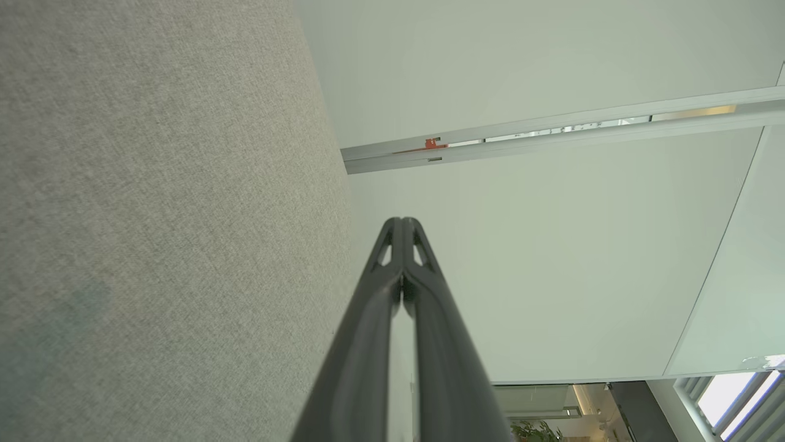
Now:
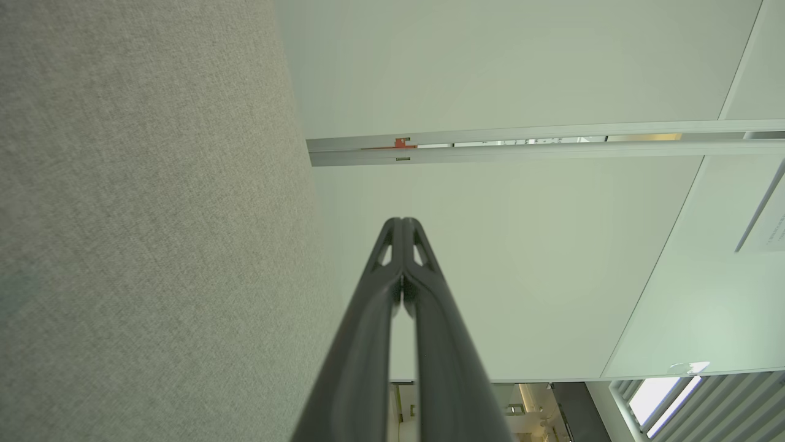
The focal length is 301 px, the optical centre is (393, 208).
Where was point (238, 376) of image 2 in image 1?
[293, 377]
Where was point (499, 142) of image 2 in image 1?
[533, 133]
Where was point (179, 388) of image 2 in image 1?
[242, 387]
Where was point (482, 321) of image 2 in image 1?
[529, 320]
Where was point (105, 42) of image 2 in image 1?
[160, 72]
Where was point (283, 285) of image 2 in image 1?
[329, 288]
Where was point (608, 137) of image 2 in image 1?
[652, 117]
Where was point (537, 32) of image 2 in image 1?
[565, 16]
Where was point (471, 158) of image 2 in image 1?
[505, 151]
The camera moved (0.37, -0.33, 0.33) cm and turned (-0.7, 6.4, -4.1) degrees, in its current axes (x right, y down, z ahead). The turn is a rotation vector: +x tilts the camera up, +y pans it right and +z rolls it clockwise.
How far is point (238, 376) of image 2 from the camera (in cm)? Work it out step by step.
In image 1: (293, 377)
Lens distortion: small
Corrected for the turn = (293, 377) rotated by (0.7, -6.4, 4.1) degrees = (242, 371)
Disparity in y = 371 - 376 = -5 px, too small to triangulate
Depth by eye ≈ 23.3 cm
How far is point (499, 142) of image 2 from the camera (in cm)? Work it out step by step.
In image 1: (533, 133)
Lens distortion: small
Corrected for the turn = (533, 133) rotated by (0.7, -6.4, 4.1) degrees = (499, 141)
Disparity in y = 141 - 142 = -1 px, too small to triangulate
Depth by eye ≈ 72.9 cm
